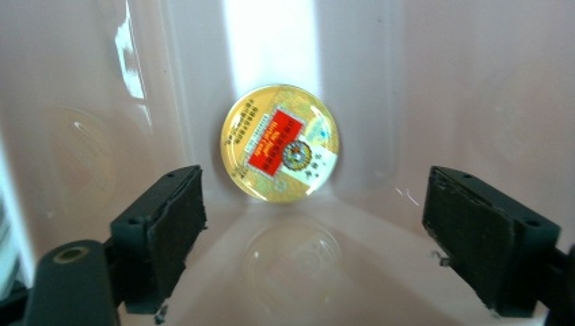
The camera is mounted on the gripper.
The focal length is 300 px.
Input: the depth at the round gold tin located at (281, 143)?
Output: 17.3 centimetres
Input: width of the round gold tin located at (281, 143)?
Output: 6.8 centimetres
